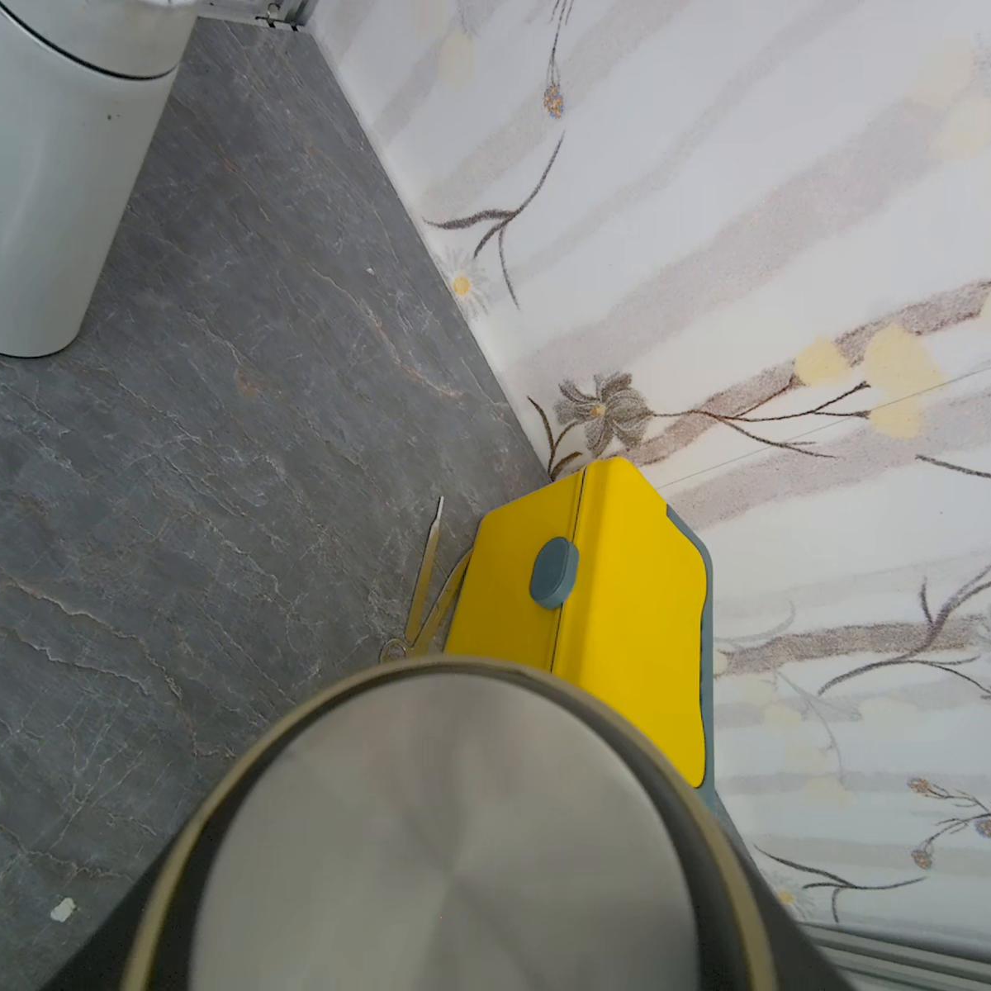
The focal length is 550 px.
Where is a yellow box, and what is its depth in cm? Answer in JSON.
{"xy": [626, 637], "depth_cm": 34.8}
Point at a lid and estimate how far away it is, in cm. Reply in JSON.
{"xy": [120, 35], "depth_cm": 16.2}
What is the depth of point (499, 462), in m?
0.536
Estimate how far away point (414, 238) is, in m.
0.543
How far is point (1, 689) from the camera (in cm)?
25.5
